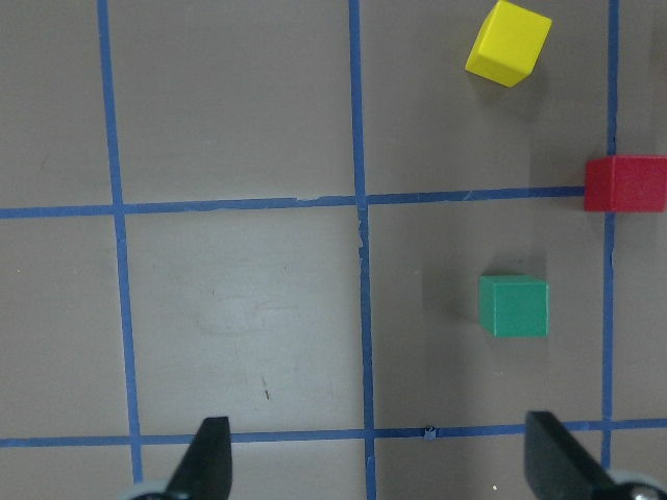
Q1. Is the fingertip distance to the green cube shorter than 20 inches?
A1. Yes

